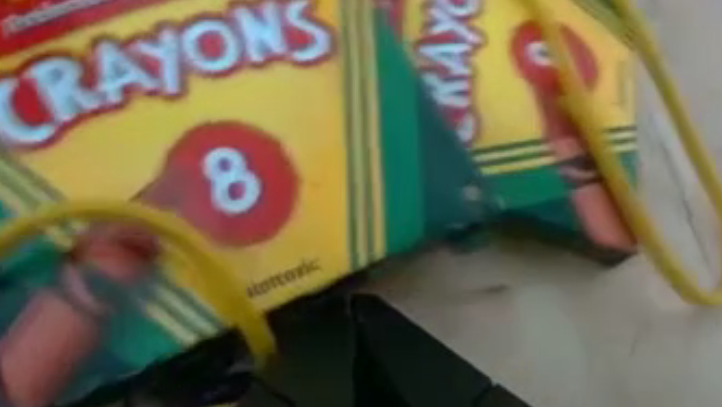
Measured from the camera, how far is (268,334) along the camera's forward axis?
86mm

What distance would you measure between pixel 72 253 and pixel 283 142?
31 millimetres

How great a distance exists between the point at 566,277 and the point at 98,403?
8.4cm

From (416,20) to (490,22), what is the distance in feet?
0.049

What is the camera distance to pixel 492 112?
0.412 feet

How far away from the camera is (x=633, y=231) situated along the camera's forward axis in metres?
0.127

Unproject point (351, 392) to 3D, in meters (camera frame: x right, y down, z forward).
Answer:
(-0.001, 0.020, 0.074)

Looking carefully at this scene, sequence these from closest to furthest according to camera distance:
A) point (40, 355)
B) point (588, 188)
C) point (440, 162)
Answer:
1. point (40, 355)
2. point (440, 162)
3. point (588, 188)

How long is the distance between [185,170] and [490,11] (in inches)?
2.84

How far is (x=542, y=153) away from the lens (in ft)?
0.412

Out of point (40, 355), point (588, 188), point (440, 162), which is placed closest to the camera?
point (40, 355)

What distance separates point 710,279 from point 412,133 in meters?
0.074

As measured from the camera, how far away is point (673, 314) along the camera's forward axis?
13.5cm

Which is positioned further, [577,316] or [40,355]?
[577,316]

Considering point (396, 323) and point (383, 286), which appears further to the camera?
point (383, 286)

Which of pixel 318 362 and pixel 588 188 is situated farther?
pixel 588 188

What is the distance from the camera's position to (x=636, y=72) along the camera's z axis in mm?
142

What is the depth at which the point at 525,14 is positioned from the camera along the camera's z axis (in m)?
0.138

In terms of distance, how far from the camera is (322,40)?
10.5 centimetres

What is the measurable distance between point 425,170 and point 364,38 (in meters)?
0.023

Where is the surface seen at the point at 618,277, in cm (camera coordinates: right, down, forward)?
(4.6, 1.3, 13.4)

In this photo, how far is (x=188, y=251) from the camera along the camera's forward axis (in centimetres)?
8.5

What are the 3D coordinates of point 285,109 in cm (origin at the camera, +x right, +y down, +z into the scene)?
(-1.1, -1.3, 9.8)
